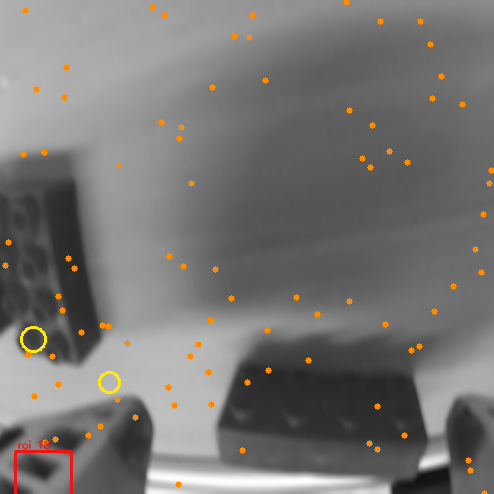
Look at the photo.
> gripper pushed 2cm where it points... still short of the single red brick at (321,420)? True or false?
False.
